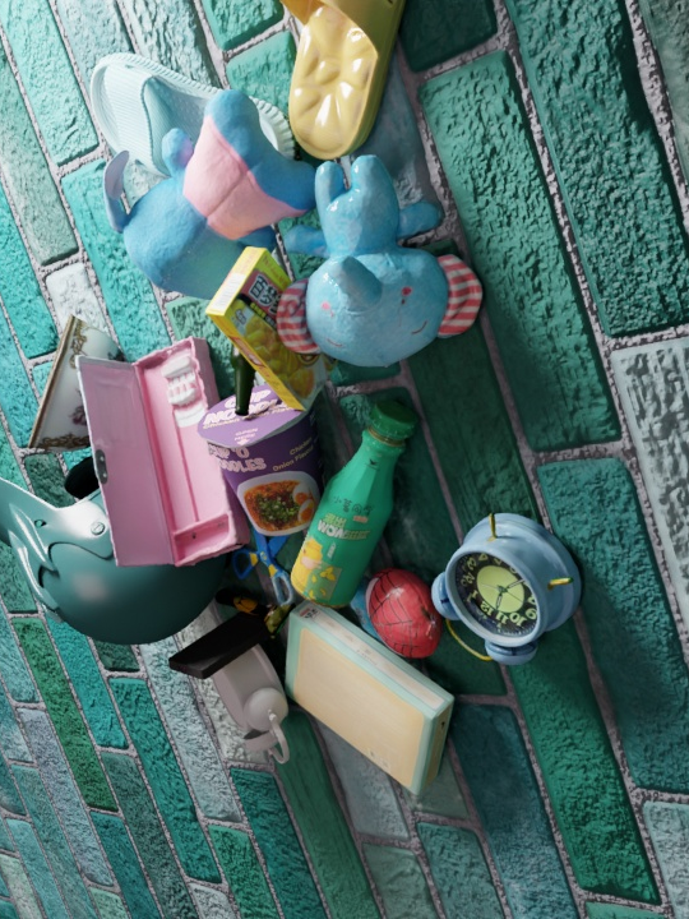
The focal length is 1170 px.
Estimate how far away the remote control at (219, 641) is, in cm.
130.8
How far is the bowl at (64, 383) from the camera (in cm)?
133.0
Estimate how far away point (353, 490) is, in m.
1.091
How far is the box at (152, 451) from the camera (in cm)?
120.4
